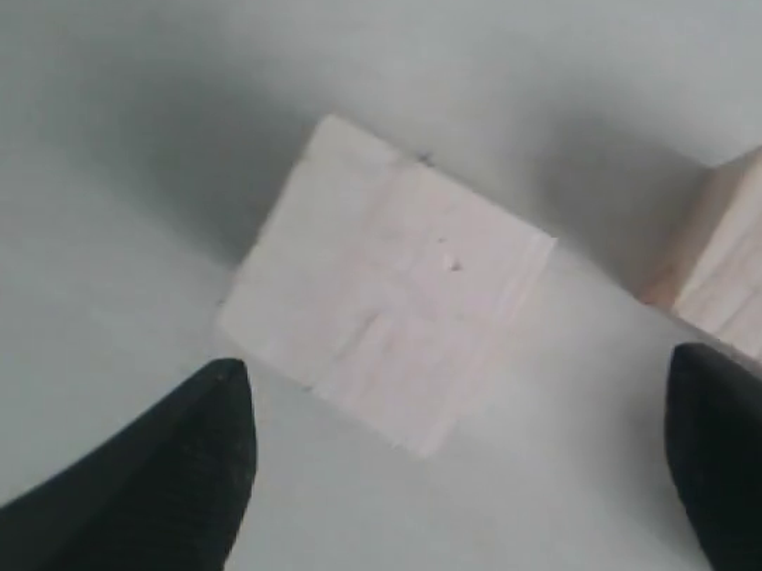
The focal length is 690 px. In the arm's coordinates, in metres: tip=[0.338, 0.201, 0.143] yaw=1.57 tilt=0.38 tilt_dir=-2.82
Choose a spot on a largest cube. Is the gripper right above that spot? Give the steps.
Largest cube: at (387, 280)
Where the gripper would land: (484, 326)
Gap right in the image ≈ -0.029 m
Gap up in the image ≈ 0.013 m
Image right, in the arm's axes = (cos(yaw), sin(yaw)) = (cos(1.57), sin(1.57)) = (0.001, 1.000)
Image up, in the arm's axes = (-sin(yaw), cos(yaw)) = (-1.000, 0.001)
Move = gap right × image right + gap up × image up = -0.029 × (0.001, 1.000) + 0.013 × (-1.000, 0.001) = (-0.013, -0.029) m
New position = tip + move = (0.338, 0.201) + (-0.013, -0.029) = (0.325, 0.172) m
Length of the move = √((-0.013)² + (-0.029)²) = 0.032 m
Lined up (within 0.02 m)? 0.032 ≥ 0.02, so no
